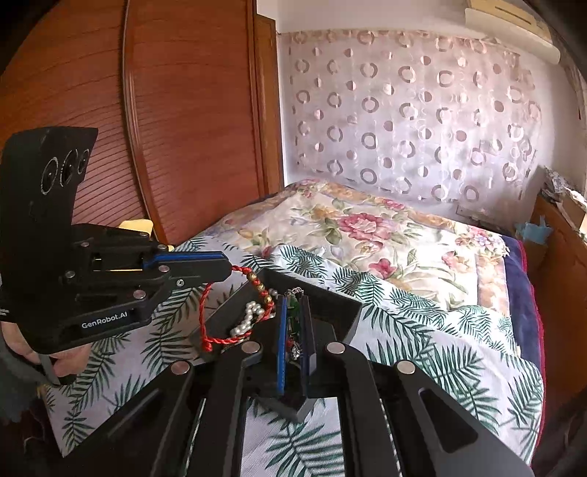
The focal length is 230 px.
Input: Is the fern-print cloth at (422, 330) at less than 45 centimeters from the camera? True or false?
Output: True
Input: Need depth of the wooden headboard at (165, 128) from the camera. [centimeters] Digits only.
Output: 72.5
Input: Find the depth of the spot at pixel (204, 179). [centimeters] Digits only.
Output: 99.1
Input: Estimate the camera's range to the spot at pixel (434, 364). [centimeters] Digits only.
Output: 19.3
